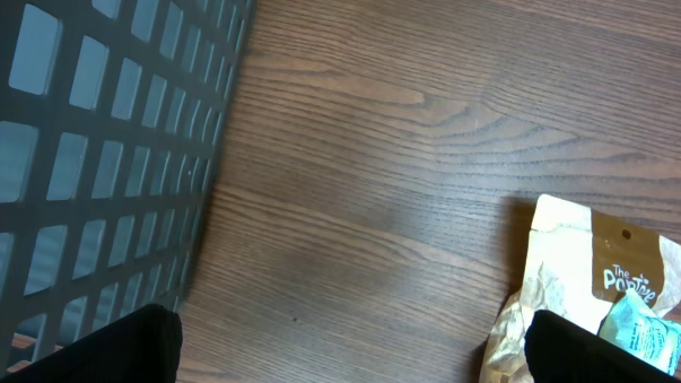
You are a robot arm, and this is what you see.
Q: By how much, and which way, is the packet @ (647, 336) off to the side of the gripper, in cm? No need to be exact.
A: Lining my fingers up with the packet @ (647, 336) takes a sideways move of 20 centimetres to the right.
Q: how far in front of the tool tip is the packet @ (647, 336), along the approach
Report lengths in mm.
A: Looking down the gripper's axis, the fingertips are behind the packet @ (647, 336) by 102 millimetres.
